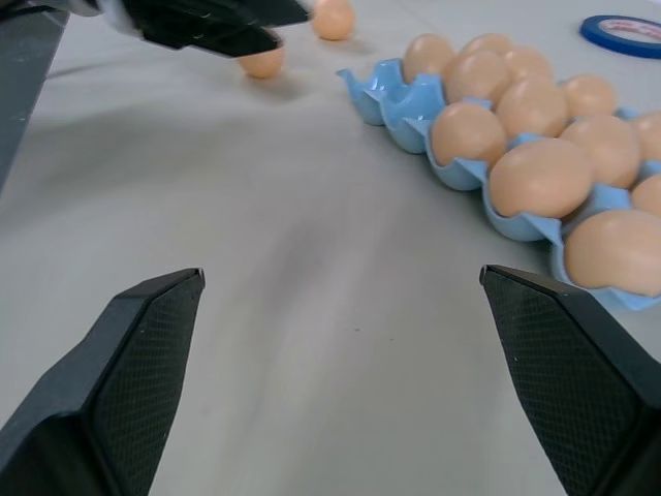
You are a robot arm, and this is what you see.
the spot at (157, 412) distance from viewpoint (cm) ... 7.4
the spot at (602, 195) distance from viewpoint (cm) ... 17.7
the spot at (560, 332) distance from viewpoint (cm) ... 7.2
